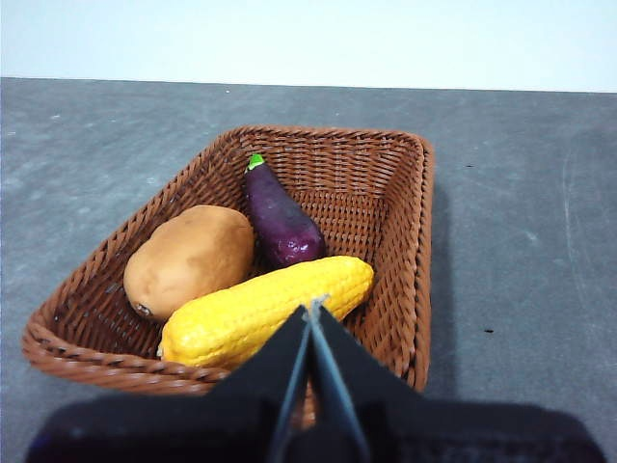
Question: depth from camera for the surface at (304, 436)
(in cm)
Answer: 8.5 cm

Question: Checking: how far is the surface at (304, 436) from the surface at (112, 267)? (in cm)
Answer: 20.7 cm

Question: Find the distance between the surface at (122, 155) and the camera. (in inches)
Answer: 20.3 in

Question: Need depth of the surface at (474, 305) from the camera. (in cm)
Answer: 30.1 cm

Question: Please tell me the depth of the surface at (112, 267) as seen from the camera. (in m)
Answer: 0.255 m

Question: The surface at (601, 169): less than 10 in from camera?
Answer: No

